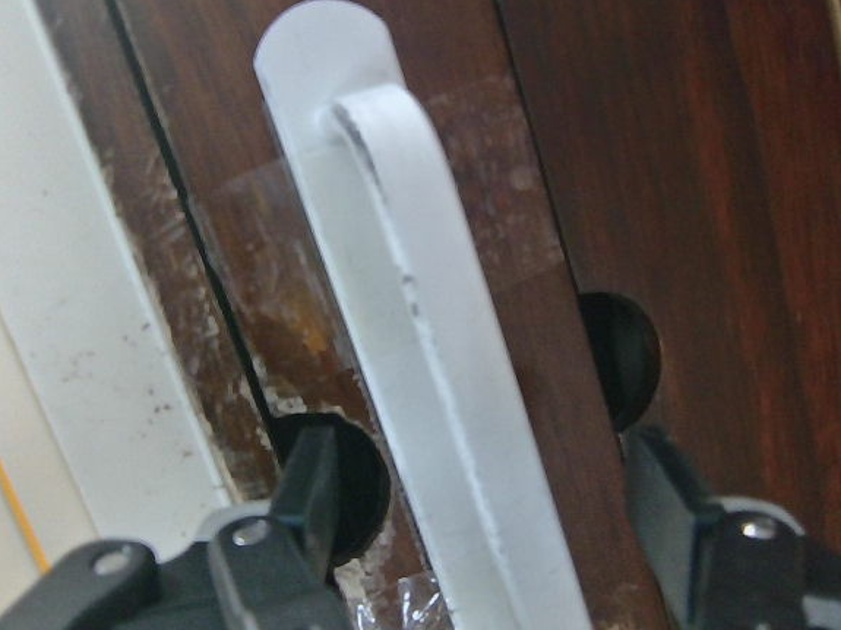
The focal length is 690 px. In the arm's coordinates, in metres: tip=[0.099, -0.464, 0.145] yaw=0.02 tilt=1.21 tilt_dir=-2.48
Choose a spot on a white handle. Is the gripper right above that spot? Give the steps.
White handle: pixel (366, 158)
Going straight down, the gripper lands at: (480, 442)
Gap right in the image ~ -0.023 m
Gap up in the image ~ 0.069 m
Image right, in the arm's axes = (cos(yaw), sin(yaw)) = (cos(0.02), sin(0.02)) = (1.000, 0.020)
Image up, in the arm's axes = (-sin(yaw), cos(yaw)) = (-0.020, 1.000)
Move = gap right * image right + gap up * image up = -0.023 * (1.000, 0.020) + 0.069 * (-0.020, 1.000) = (-0.024, 0.069) m
Target = tip + move = (0.099, -0.464) + (-0.024, 0.069) = (0.075, -0.395) m
Distance to move = sqrt((-0.024)**2 + 0.069**2) = 0.073 m
Lined up (within 0.02 m)? 0.073 >= 0.02, so no
